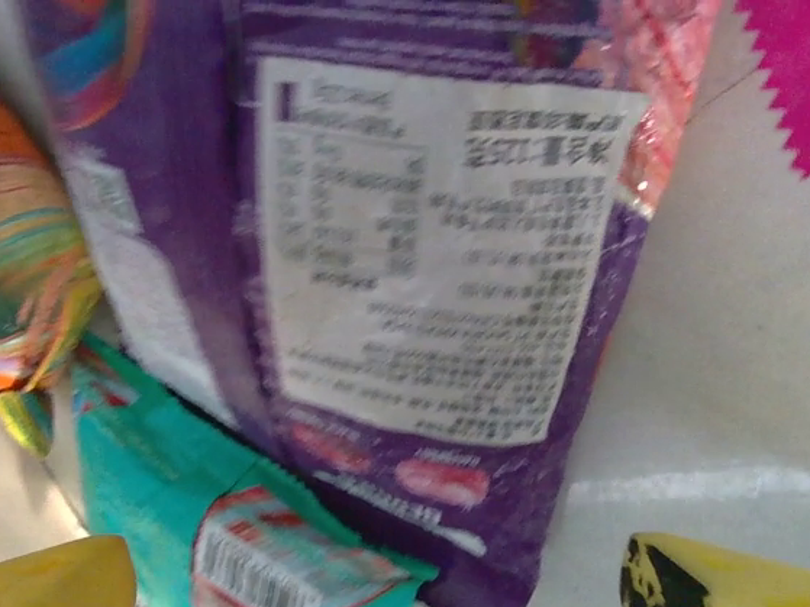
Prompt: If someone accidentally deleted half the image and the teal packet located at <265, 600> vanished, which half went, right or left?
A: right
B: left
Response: B

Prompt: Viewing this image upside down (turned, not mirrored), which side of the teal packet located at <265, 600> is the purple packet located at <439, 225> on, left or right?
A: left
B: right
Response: A

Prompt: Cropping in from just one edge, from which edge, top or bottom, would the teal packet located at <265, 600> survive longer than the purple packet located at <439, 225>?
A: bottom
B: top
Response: B

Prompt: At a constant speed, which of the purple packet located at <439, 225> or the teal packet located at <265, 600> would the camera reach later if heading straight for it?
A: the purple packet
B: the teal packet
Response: B

